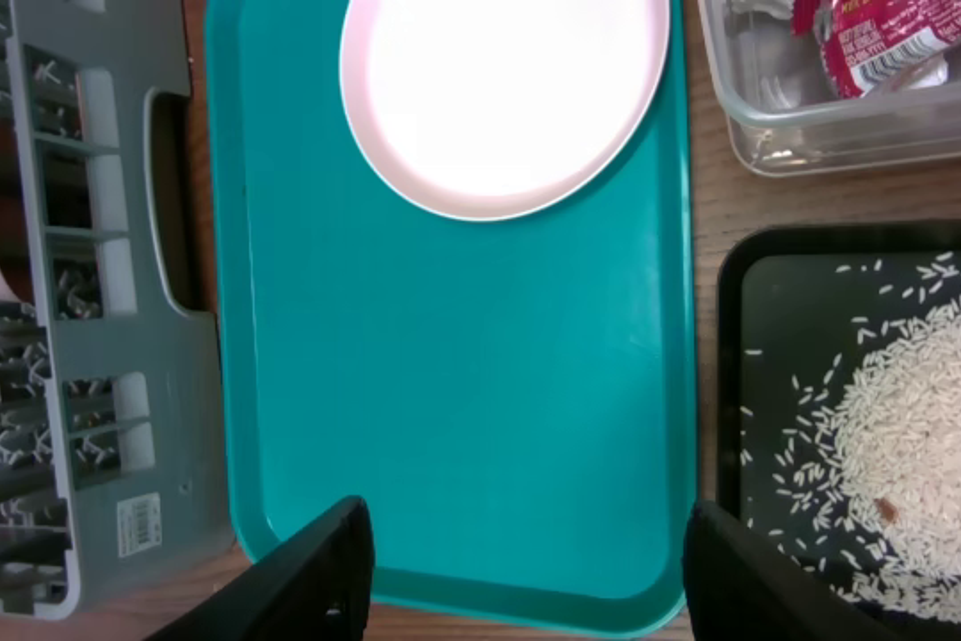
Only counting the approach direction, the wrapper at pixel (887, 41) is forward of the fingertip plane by 17 cm.
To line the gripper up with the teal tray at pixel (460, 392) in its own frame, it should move 4 cm to the left and 11 cm down.
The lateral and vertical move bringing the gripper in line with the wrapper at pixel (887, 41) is 14 cm to the right and 8 cm up.
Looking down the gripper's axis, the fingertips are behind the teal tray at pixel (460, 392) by 22 cm.
